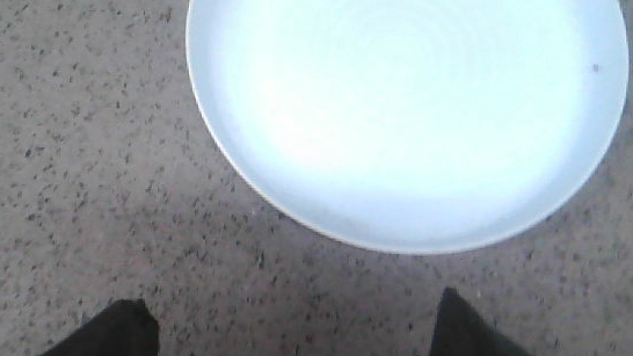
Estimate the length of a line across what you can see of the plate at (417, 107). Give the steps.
Real size: about 17.9 cm
Edge pixels: (199, 107), (621, 107)
Size in pixels = 621 - 199 = 422 px
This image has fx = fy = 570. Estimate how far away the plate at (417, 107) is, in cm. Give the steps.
Depth = focal length * real size / size in pixels = 570 * 17.9 / 422 = 24.2 cm
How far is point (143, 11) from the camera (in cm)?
27.3
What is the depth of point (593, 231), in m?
0.240
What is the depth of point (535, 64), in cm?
26.2
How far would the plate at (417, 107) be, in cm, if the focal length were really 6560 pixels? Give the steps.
Depth = focal length * real size / size in pixels = 6560 * 17.9 / 422 = 278.3 cm
